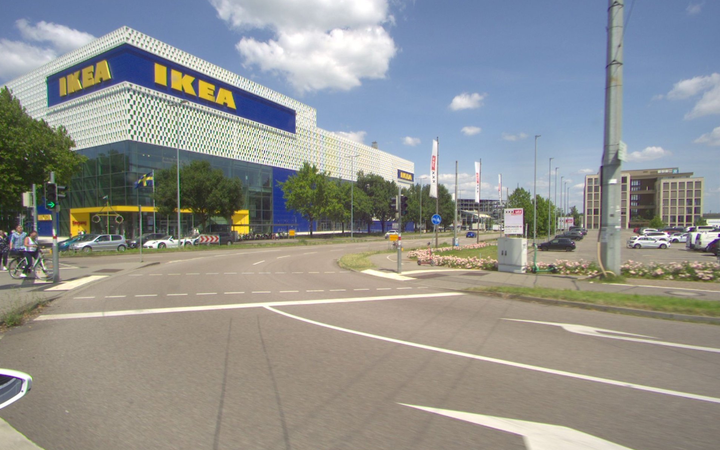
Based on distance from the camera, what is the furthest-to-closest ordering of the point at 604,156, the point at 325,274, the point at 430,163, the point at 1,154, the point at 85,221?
the point at 85,221 → the point at 1,154 → the point at 430,163 → the point at 325,274 → the point at 604,156

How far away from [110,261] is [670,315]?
24.1m

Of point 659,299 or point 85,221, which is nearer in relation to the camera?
point 659,299

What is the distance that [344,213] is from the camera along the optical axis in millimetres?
79267

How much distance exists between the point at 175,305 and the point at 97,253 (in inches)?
901

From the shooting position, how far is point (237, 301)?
876cm

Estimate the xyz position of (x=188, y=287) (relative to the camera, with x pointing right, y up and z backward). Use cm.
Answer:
(-513, -181, -1105)

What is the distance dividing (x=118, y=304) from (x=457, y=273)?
11.3m

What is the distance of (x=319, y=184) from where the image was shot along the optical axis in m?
69.3

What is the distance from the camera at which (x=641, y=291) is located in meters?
9.29

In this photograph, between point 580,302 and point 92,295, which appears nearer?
point 580,302

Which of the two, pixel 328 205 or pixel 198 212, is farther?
pixel 328 205

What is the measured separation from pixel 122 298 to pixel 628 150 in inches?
564

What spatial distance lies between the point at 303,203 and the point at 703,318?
69.0 meters

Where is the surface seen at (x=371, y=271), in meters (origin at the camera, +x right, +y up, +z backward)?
(0.52, -2.05, -16.85)

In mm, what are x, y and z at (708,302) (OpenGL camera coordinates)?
(7002, -1494, -7433)

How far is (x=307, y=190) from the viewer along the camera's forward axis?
67.8 m

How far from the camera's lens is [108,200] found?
169 ft

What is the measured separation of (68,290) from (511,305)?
11.7 meters

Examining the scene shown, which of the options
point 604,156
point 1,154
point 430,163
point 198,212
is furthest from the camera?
point 198,212

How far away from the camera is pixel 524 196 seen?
71.3 meters

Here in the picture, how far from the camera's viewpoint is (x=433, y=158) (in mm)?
35099

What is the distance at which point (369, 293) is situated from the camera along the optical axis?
10.4 meters
